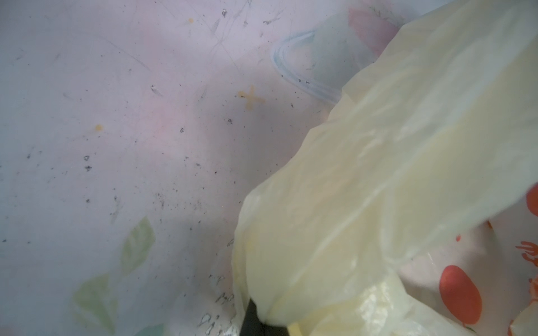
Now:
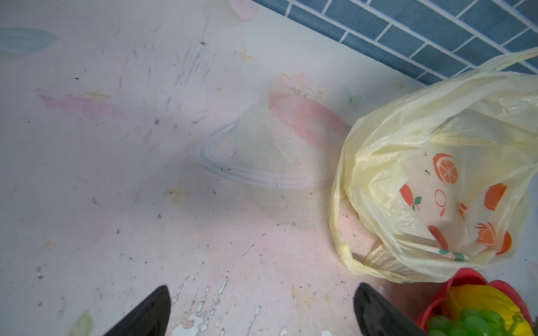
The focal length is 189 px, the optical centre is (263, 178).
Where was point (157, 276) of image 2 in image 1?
[229, 191]
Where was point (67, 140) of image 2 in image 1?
[121, 12]
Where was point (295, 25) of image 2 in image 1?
out of view
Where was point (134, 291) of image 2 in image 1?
[202, 204]
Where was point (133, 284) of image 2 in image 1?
[201, 196]
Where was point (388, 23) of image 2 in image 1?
out of view
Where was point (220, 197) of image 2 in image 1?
[299, 113]
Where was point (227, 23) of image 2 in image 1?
out of view
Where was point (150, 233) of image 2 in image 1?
[220, 139]
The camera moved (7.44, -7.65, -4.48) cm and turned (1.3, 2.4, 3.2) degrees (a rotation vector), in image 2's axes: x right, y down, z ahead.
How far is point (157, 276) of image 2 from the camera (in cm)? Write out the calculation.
Same point in image 1: (229, 191)
Lens distortion: small, but non-square pixels can throw off triangulation
Depth ≈ 18.8 cm
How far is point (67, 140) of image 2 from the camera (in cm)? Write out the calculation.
Same point in image 1: (121, 12)
Lens distortion: small, but non-square pixels can throw off triangulation
Depth ≈ 19.2 cm
